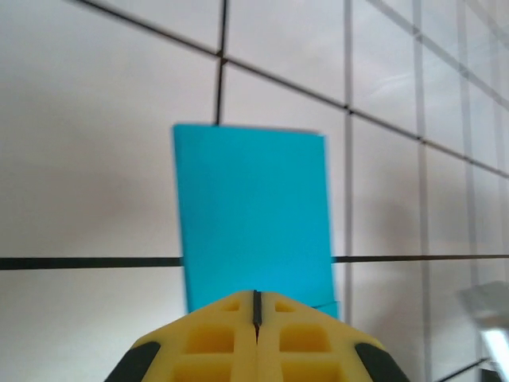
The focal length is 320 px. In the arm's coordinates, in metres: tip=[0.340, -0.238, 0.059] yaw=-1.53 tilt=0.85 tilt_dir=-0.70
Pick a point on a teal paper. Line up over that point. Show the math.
Teal paper: pixel (253, 206)
Where the gripper would land: (183, 284)
Gap right in the image ≈ 0.036 m
Gap up in the image ≈ 0.036 m
Image right, in the arm's axes = (cos(yaw), sin(yaw)) = (cos(-1.53), sin(-1.53)) = (0.041, -0.999)
Image up, in the arm's axes = (-sin(yaw), cos(yaw)) = (0.999, 0.041)
Move = gap right · image right + gap up · image up = 0.036 · (0.041, -0.999) + 0.036 · (0.999, 0.041) = (0.037, -0.034) m
New position = tip + move = (0.340, -0.238) + (0.037, -0.034) = (0.377, -0.272) m
Distance to move = √(0.037² + (-0.034)²) = 0.050 m
Lined up already (within 0.02 m)? 0.050 ≥ 0.02, so no
